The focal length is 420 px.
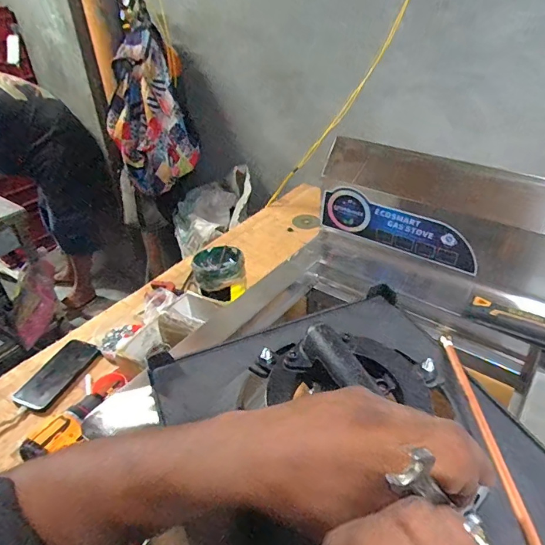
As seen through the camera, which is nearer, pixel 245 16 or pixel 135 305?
pixel 135 305

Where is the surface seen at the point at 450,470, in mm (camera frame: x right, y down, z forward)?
(83, 92, 195)

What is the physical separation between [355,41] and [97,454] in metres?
1.359

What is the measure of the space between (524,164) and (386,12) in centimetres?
59.1

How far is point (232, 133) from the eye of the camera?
1.577 meters

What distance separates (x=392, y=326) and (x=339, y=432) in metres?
0.290

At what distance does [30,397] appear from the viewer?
782 millimetres

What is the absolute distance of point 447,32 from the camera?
101.0cm

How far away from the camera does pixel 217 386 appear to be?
43.7 centimetres

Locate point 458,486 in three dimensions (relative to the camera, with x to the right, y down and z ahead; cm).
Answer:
(8.7, 10.0, 19.6)

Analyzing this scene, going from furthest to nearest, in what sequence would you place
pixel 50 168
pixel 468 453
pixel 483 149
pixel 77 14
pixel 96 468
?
pixel 50 168
pixel 77 14
pixel 483 149
pixel 96 468
pixel 468 453

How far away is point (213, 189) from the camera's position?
166.9 cm

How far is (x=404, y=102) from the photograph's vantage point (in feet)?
3.786

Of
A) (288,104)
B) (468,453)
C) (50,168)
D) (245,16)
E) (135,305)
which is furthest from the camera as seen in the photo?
(50,168)

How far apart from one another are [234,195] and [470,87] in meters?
0.867

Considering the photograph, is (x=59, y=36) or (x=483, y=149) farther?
(x=59, y=36)

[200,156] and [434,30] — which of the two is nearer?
[434,30]

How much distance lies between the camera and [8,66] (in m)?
1.956

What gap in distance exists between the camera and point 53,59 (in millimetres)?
1815

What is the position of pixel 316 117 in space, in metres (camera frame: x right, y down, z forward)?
(0.156, -0.543, 1.474)

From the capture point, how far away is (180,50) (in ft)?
4.710

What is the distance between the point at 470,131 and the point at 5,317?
1841 mm

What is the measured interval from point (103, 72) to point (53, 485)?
1882 millimetres
